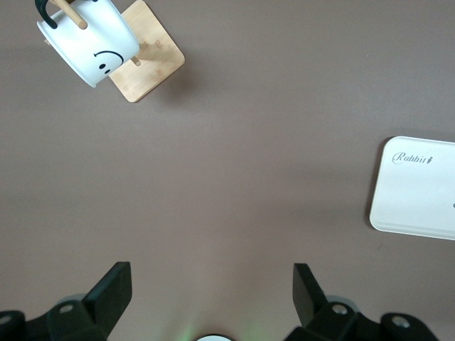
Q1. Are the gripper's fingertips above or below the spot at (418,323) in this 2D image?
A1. Above

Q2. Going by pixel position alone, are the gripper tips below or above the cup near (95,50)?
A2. Below

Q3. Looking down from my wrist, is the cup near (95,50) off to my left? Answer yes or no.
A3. Yes

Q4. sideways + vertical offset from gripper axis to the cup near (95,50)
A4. Left: 15.5 centimeters; up: 19.9 centimeters

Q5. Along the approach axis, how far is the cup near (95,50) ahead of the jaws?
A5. 19.0 centimeters

